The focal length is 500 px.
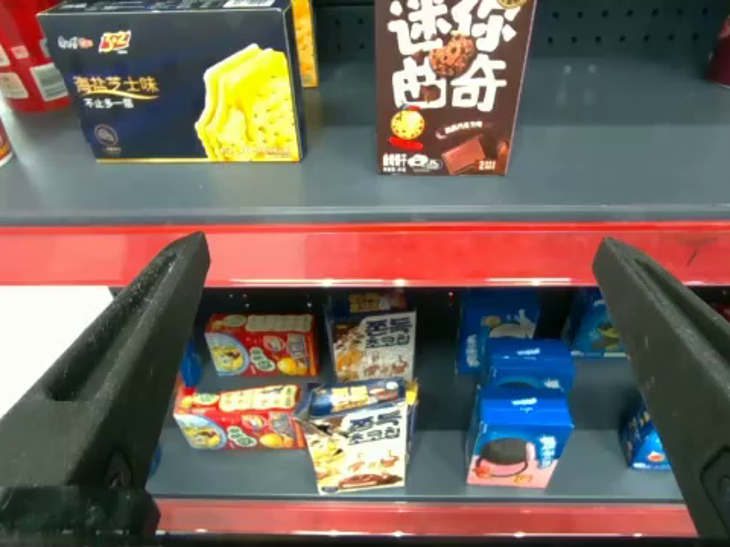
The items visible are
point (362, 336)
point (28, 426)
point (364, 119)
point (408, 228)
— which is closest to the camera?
point (28, 426)

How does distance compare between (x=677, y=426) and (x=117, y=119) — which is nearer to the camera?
(x=677, y=426)

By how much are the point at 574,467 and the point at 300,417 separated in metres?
0.34

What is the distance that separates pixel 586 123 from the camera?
41.5 cm

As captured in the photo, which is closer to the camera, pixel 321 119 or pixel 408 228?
pixel 408 228

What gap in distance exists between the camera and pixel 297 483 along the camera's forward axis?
0.60 m

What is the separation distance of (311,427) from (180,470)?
21.8 cm

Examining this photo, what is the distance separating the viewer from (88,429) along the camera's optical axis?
0.07 metres

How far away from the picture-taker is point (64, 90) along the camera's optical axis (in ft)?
1.43

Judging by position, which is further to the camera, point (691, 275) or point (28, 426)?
point (691, 275)

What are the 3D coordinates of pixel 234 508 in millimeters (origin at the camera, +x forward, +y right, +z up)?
(590, -155, -280)

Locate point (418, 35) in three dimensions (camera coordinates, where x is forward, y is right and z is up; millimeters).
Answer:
(288, 31, 136)

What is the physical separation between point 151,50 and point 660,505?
673 mm

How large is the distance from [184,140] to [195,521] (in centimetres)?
47.4

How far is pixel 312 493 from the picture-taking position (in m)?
0.59

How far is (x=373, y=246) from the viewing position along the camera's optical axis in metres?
0.32

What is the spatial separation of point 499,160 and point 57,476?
1.058 ft

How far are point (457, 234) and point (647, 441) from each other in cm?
41.9

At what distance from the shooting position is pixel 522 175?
35.0 centimetres

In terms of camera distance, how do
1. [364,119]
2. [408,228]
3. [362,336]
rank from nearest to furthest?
[408,228]
[364,119]
[362,336]

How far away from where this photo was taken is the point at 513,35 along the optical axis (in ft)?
0.95

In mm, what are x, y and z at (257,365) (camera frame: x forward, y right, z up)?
(686, -147, -126)

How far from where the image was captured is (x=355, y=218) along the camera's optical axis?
0.32 m
